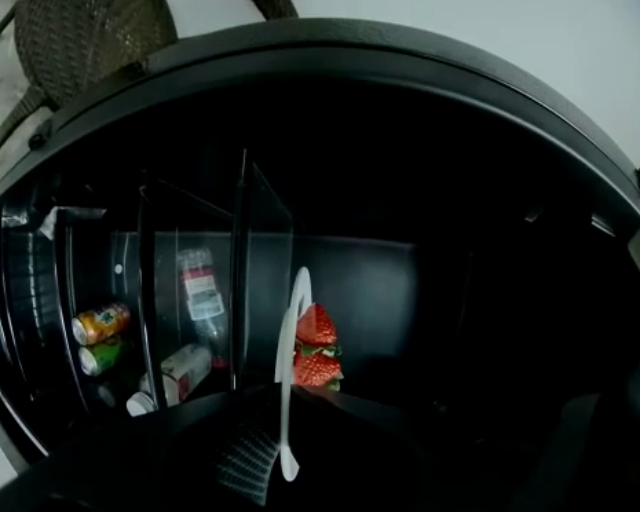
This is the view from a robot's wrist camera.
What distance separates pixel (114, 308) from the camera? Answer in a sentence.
Pixel (114, 308) appears at a camera distance of 0.272 m.
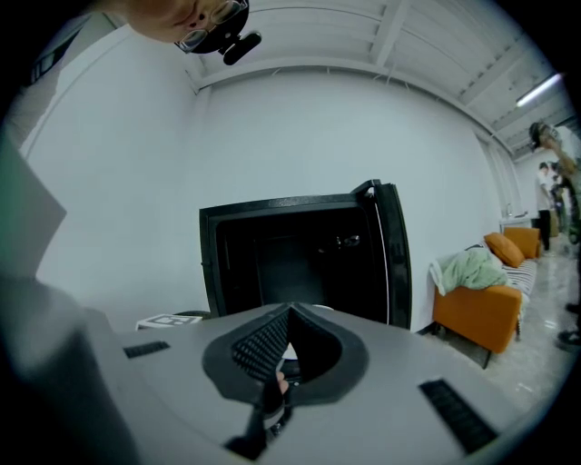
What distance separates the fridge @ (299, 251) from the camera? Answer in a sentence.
The fridge @ (299, 251) appears at a camera distance of 0.547 m.
